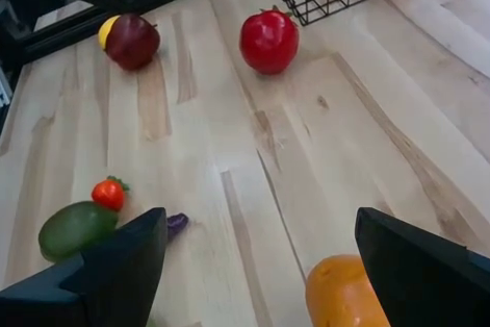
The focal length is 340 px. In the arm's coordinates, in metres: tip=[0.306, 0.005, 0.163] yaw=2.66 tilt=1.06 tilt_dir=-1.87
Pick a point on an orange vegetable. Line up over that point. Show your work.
Orange vegetable: at (351, 325)
Going straight down, the gripper lands at: (320, 322)
Offset right in the image ≈ 0.016 m
Offset up in the image ≈ -0.005 m
Image right, in the arm's axes = (cos(yaw), sin(yaw)) = (cos(2.66), sin(2.66)) = (-0.886, 0.463)
Image up, in the arm's axes = (-sin(yaw), cos(yaw)) = (-0.463, -0.886)
Move = offset right × image right + offset up × image up = 0.016 × (-0.886, 0.463) + (-0.005) × (-0.463, -0.886) = (-0.012, 0.012) m
New position = tip + move = (0.306, 0.005) + (-0.012, 0.012) = (0.294, 0.017) m
Distance to move = √((-0.012)² + 0.012²) = 0.017 m
Lined up to begin with (within 0.02 m)? 0.017 < 0.02, so yes
